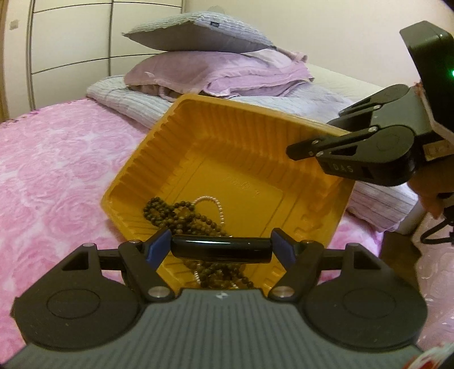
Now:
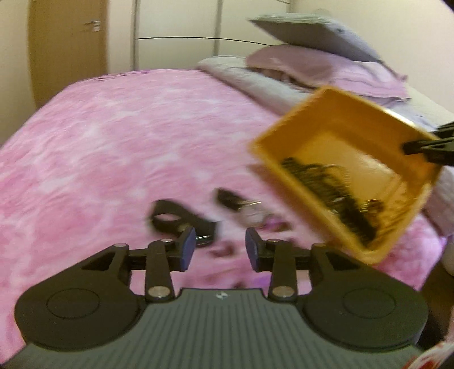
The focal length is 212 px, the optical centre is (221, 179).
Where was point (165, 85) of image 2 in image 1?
[49, 126]
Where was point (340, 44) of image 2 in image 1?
[220, 39]
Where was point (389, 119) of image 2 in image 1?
[266, 119]
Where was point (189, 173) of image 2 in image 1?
[50, 247]
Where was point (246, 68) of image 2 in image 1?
[126, 88]
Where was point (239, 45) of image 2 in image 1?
[132, 60]
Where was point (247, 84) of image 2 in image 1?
[124, 108]
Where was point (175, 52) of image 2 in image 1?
[70, 81]
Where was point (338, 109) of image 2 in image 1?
[205, 121]
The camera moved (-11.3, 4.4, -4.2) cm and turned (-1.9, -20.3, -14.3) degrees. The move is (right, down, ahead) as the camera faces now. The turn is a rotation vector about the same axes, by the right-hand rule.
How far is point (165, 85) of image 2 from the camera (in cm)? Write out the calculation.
Match in image 1: (49, 126)
Lens distortion: too large to triangulate
Depth ≈ 83.5 cm
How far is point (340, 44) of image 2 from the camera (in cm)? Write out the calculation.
Match in image 1: (220, 39)
Lens distortion: too large to triangulate
Depth ≈ 49.5 cm
